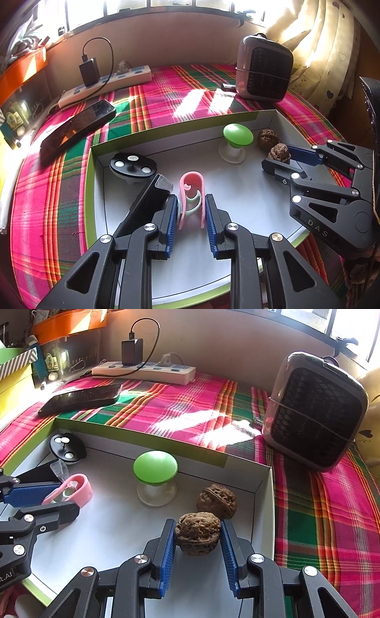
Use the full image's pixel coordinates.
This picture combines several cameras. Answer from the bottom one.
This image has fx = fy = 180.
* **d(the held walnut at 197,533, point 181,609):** 5.3 cm.
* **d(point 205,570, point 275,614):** 7.3 cm.
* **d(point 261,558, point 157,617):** 7.6 cm.
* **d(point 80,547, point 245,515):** 13.6 cm.
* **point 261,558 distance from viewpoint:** 7.4 cm.
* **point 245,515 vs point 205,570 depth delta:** 3.4 cm.
